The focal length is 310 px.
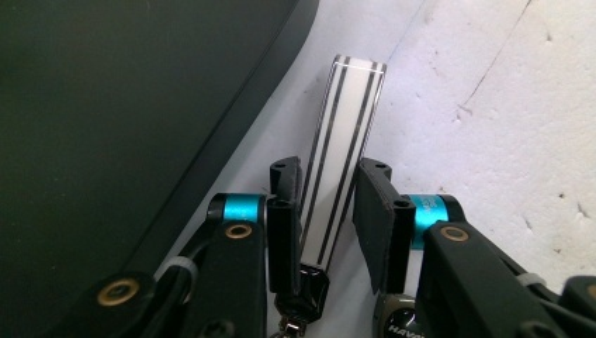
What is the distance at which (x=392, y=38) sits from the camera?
122mm

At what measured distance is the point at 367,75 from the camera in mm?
105

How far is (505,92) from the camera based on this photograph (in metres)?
0.118

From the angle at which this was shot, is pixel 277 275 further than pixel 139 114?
No

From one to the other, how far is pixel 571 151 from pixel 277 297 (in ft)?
0.399

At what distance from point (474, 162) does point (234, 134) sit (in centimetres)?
9.0

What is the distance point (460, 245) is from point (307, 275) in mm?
53

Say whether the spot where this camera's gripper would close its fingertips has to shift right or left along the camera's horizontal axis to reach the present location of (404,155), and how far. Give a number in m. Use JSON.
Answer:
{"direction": "right", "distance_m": 0.031}

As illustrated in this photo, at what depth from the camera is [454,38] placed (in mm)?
121

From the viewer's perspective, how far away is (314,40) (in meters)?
0.122

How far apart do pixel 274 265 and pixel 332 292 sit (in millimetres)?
43

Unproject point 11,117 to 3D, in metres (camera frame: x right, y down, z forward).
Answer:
(-0.111, -0.020, 0.117)

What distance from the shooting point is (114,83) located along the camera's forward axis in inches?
4.67

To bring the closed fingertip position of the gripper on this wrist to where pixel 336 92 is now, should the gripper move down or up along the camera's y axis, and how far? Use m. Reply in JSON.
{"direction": "up", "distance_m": 0.034}

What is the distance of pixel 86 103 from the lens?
0.386 feet

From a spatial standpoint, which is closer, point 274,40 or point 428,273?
point 428,273

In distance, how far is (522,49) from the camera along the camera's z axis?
121 mm

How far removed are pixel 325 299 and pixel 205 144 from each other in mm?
67

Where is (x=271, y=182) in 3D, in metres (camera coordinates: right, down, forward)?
(-0.008, 0.004, 0.088)

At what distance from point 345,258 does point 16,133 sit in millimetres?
134

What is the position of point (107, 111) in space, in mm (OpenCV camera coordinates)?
(-74, -22, 117)

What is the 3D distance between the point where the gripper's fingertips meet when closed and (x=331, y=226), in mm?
20

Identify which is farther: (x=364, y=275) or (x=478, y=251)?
(x=364, y=275)

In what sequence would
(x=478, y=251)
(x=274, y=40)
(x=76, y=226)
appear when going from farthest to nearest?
1. (x=76, y=226)
2. (x=274, y=40)
3. (x=478, y=251)

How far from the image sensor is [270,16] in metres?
0.122

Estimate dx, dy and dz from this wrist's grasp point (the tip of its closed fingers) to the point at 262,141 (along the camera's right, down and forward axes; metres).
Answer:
(-0.023, -0.018, 0.003)

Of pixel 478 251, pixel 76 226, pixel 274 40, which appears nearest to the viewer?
pixel 478 251
